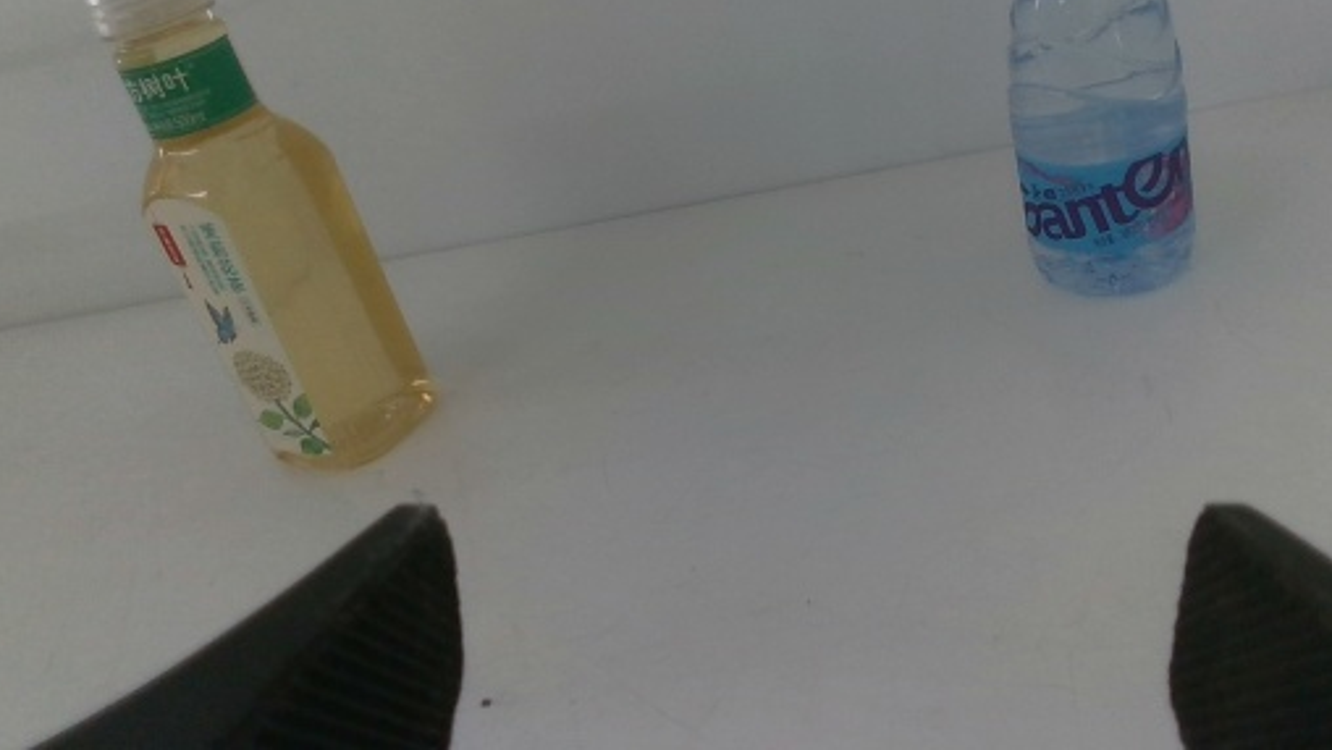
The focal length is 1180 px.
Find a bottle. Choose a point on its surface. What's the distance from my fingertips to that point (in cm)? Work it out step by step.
Where the fingertips would meet: at (812, 604), depth ≈ 11.9 cm
Bottle: at (250, 213), depth ≈ 43.7 cm
Forward = object depth − fingertip depth = 43.7 − 11.9 = 31.8 cm
Right of the fingertips ≈ -18.7 cm
Down from the fingertips ≈ -5.8 cm
Distance = √(forward² + right² + down²) = √(31.8² + (-18.7)² + (-5.8)²) = 37.3 cm
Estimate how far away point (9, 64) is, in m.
0.64
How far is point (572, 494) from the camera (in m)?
0.43
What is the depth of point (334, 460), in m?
0.48
